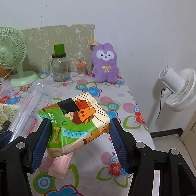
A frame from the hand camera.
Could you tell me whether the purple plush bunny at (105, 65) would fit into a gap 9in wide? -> Yes
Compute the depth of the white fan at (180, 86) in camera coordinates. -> 0.540m
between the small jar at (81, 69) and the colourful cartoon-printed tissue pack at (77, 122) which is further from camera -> The small jar
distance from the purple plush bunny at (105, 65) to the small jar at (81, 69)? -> 0.137m
